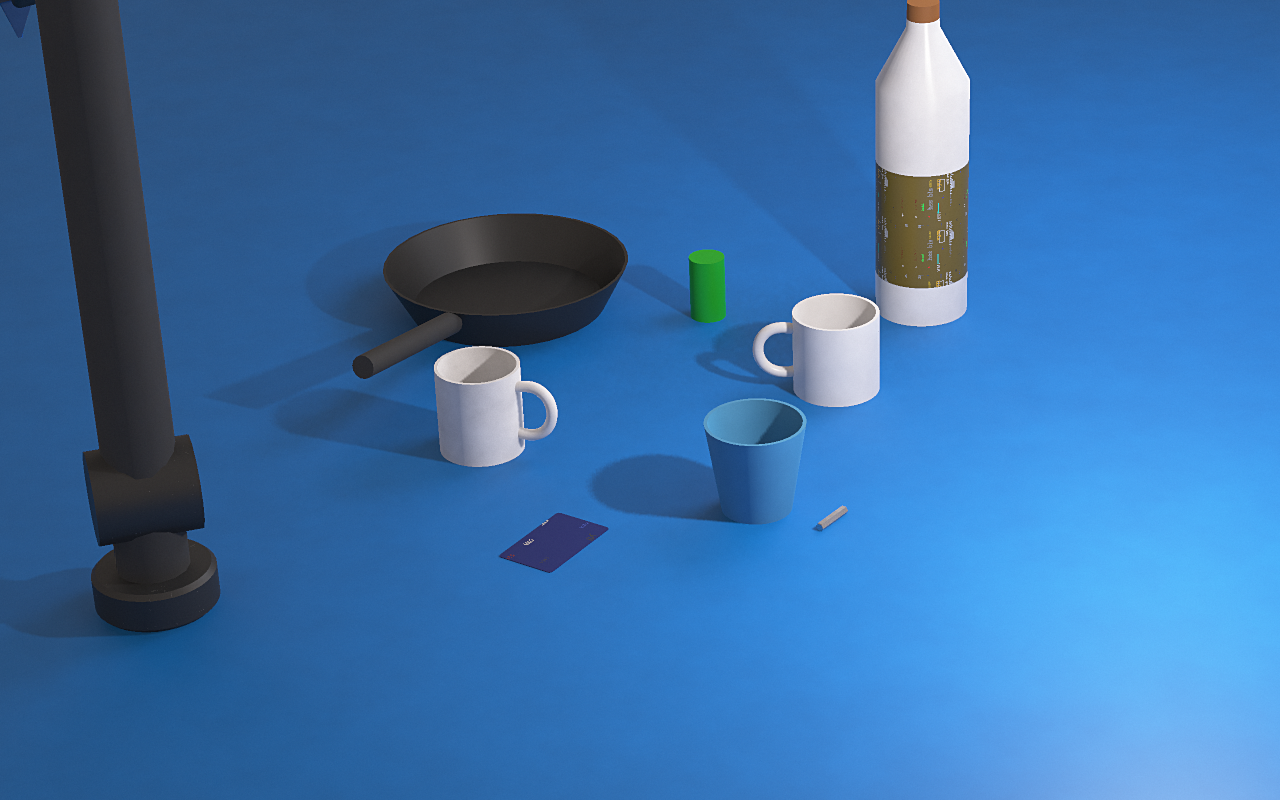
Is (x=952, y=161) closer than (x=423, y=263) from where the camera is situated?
Yes

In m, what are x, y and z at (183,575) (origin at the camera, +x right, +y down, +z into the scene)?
(-0.368, 0.142, 2.340)

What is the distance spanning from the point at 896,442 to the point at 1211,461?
0.899 feet

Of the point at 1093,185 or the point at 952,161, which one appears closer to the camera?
the point at 952,161

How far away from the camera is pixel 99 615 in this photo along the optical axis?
234.8cm

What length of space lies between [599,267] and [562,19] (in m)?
0.779

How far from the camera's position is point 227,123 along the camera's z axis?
10.884ft

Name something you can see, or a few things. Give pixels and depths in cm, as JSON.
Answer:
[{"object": "mug", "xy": [829, 350], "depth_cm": 260.9}, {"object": "cylinder", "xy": [707, 286], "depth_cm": 278.3}]

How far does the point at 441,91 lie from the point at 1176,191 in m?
0.875

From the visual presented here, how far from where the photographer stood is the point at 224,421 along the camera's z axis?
2.655 metres

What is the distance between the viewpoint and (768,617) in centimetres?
231.5

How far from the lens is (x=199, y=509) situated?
2305 millimetres

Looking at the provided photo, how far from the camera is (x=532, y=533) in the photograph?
96.38 inches

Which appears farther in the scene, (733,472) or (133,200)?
(733,472)

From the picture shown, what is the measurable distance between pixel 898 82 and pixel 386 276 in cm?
53.3

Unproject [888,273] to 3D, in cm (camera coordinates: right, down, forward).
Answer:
(23.7, -12.1, 276.8)

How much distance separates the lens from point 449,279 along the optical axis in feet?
9.527

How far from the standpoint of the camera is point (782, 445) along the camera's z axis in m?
2.406
